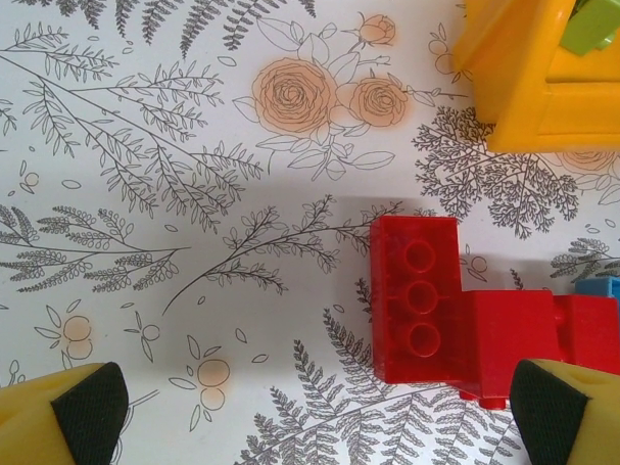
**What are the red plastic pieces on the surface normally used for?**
They are toy building bricks, used for joining together to build things.

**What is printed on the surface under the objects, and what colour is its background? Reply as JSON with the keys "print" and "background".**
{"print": "leaves, ferns and flowers", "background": "white"}

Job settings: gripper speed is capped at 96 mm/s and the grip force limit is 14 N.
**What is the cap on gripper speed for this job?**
96 mm/s

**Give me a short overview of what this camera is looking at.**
The camera looks down on a white surface printed with leaves, ferns and flowers. Red plastic toy bricks lie right of centre, with part of a blue piece at the right edge and a yellow-orange plastic object holding something green in the top right corner. Two gripper fingers with dark pads show at the bottom corners.

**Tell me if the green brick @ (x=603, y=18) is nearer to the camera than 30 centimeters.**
yes

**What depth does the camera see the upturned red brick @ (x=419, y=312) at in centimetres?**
roughly 15.3 centimeters

